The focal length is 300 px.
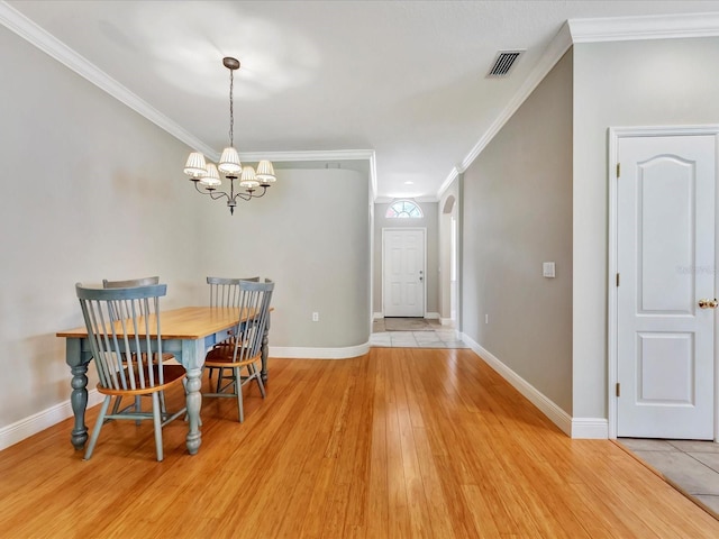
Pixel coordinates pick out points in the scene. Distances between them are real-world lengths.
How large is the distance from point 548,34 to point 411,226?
16.4ft

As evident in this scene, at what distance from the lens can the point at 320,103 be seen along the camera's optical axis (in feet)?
9.57

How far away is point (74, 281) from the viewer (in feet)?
7.63

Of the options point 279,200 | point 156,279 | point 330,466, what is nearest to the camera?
point 330,466

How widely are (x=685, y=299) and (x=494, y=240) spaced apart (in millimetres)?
1645

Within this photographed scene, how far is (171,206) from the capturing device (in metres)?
3.42

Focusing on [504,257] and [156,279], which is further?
[504,257]

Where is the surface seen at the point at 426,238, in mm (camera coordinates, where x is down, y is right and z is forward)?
(-716, 1548, 6977)

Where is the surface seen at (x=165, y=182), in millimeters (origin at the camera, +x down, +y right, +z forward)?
(-962, -2140, 3326)

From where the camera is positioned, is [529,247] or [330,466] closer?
[330,466]

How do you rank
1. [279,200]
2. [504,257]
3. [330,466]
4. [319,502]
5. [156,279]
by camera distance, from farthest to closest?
[279,200] → [504,257] → [156,279] → [330,466] → [319,502]

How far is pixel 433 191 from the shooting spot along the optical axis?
20.7 feet

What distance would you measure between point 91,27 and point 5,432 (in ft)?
8.79

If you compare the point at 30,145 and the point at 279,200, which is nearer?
the point at 30,145

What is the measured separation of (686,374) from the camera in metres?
1.95

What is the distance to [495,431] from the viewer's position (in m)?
2.10

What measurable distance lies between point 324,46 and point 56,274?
255cm

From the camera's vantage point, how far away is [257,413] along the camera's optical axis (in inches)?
92.8

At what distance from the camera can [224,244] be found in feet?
13.1

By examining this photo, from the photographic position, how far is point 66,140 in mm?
2271

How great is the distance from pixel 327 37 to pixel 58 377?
3121mm

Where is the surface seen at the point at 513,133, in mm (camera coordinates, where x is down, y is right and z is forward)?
(-1316, 1490, 2904)

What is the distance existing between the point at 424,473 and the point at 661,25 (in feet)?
10.3
